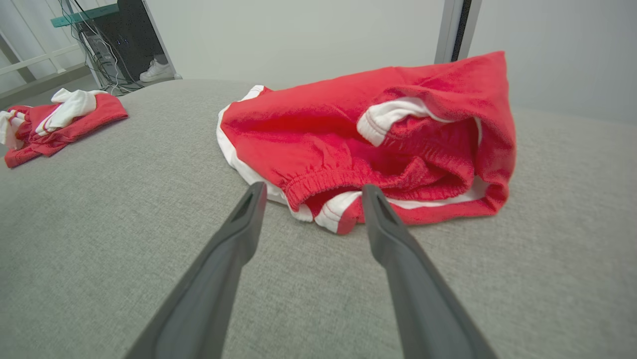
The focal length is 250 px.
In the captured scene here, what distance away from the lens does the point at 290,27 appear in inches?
25.34

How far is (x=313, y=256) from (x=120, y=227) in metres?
0.163

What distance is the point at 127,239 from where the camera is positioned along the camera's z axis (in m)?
0.183

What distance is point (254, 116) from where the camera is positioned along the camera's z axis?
22.9 cm

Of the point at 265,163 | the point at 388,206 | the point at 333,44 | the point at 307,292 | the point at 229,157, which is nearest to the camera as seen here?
the point at 388,206

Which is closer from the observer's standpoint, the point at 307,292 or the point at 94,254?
the point at 307,292

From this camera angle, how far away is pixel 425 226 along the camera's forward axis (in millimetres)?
161

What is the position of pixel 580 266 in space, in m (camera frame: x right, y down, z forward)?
(0.152, 0.052, 0.131)

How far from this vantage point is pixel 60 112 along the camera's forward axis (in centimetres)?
31.4

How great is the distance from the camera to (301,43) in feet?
2.153

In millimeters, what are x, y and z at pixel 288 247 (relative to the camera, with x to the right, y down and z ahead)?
(-19, 47, 162)

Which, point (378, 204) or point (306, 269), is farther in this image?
point (306, 269)

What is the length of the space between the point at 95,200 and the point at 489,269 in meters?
0.321

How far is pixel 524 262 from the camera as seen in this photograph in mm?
137

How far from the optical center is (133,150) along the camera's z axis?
0.282 metres

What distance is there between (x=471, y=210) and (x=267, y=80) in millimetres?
749

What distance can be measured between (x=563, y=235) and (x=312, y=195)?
0.162 meters
